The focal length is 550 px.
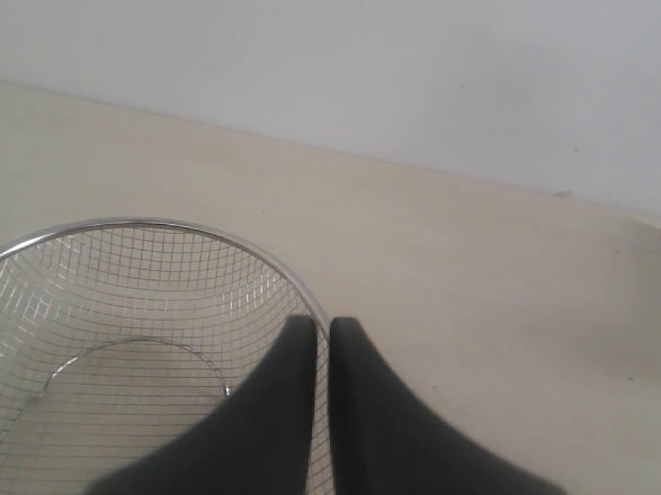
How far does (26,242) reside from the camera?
0.301m

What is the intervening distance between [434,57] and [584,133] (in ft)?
0.681

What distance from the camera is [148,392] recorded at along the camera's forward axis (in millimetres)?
345

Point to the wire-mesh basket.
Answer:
(118,311)

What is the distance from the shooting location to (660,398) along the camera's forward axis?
437mm

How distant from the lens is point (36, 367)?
340mm

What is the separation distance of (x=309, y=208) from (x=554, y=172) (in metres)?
0.335

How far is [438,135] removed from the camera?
2.191 feet

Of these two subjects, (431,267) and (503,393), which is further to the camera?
(431,267)

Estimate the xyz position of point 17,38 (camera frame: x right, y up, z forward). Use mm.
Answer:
(-346, 231, 612)

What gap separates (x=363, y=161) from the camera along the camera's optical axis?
679 millimetres

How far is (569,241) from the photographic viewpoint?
621 millimetres

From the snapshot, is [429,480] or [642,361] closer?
[429,480]

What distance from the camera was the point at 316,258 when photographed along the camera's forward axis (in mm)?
490

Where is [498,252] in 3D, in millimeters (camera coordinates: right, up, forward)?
(171, -5, 567)

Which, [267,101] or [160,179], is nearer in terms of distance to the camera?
[160,179]

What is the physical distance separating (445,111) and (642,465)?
0.414 metres

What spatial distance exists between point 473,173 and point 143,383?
493mm
